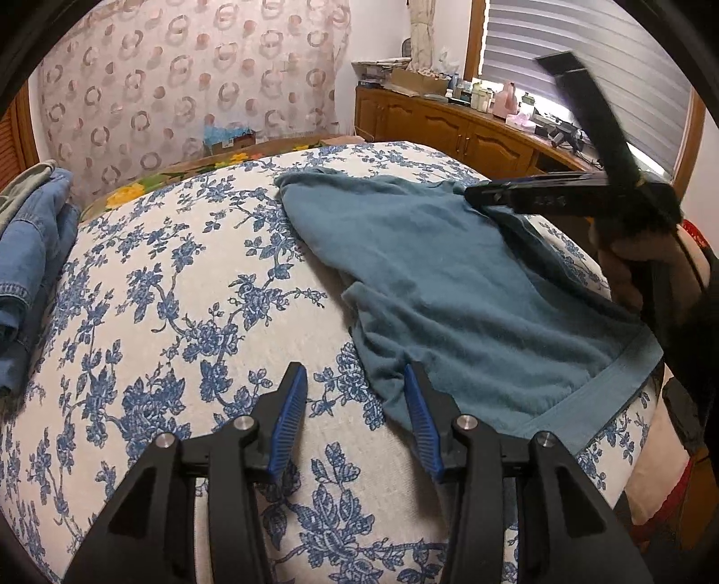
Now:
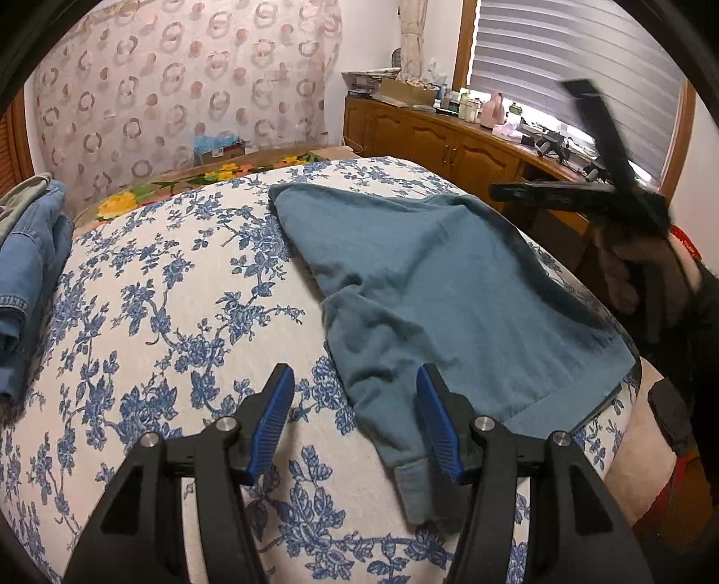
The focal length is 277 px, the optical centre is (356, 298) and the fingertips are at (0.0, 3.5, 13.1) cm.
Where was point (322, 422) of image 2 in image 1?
[349, 415]
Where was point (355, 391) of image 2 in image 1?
[379, 384]
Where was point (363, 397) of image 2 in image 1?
[391, 391]
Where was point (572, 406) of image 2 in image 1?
[601, 399]
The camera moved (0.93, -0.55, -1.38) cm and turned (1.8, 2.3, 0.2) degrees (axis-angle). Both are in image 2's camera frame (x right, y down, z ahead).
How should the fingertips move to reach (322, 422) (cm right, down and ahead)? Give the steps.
Same point in image 1: (349, 415)
Lens distortion: too large to triangulate
Estimated depth ≈ 12.9 cm
Right of the camera ≈ -1.7 cm
Down from the camera ≈ 6.2 cm
Offset = (right, down, depth) - fingertips = (-1.7, 6.2, 12.9) - (0.0, 3.5, 13.1) = (-1.7, 2.7, -0.2) cm
Would closing now pinch that exact spot? no
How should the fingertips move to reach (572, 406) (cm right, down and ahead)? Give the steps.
Same point in image 1: (601, 399)
Lens distortion: too large to triangulate
Estimated depth ≈ 12.4 cm
Right of the camera ≈ 13.6 cm
Down from the camera ≈ 6.8 cm
Offset = (right, down, depth) - fingertips = (13.6, 6.8, 12.4) - (0.0, 3.5, 13.1) = (13.6, 3.3, -0.7) cm
Would closing now pinch that exact spot? no
